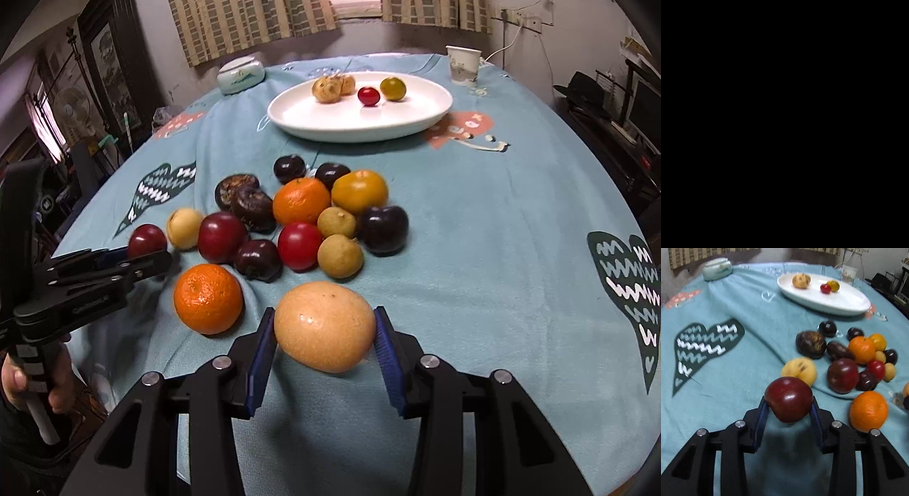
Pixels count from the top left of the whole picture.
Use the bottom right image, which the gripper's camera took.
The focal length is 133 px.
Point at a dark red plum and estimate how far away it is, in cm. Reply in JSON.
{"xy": [788, 399], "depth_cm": 9.7}
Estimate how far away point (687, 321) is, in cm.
21.9
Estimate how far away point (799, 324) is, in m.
0.229
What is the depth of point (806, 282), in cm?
31.0
